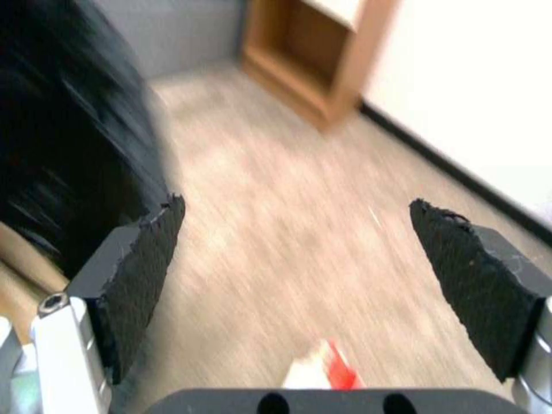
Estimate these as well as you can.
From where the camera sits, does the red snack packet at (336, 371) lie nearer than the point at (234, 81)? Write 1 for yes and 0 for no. 1
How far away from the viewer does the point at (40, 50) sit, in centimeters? Approx. 16 cm.
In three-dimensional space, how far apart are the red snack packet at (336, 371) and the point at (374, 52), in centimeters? Approx. 95 cm.
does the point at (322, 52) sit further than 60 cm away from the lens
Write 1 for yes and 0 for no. 1
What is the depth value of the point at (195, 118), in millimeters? Approx. 802 mm.
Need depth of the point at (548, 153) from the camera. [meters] Approx. 0.89 m.
